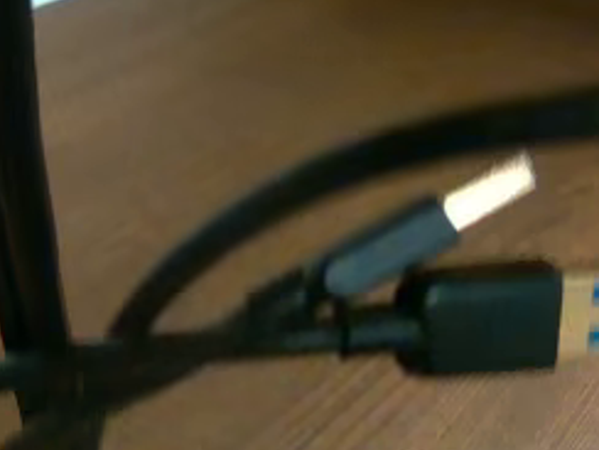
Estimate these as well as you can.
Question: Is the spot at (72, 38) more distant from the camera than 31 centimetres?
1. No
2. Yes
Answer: 2

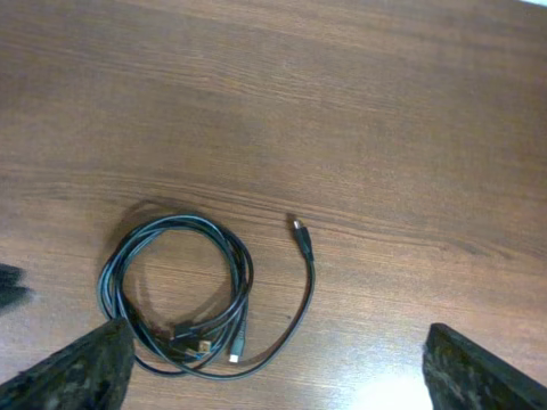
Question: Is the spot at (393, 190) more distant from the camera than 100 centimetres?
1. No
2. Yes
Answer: 1

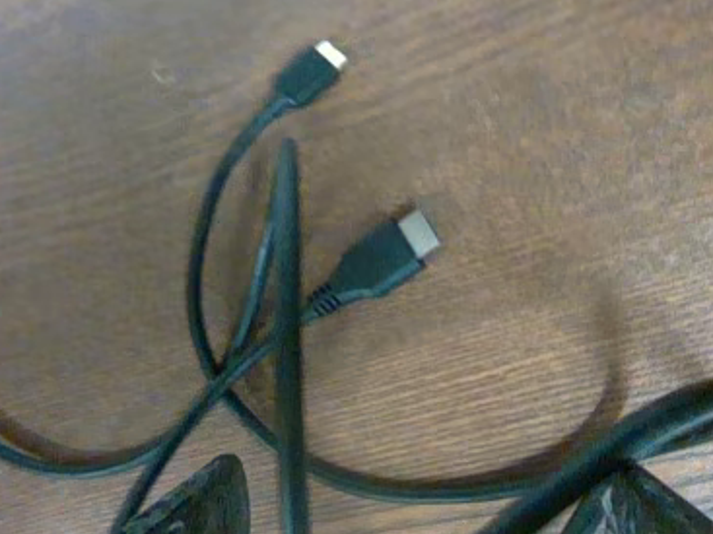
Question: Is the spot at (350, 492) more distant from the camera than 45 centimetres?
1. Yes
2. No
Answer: 2

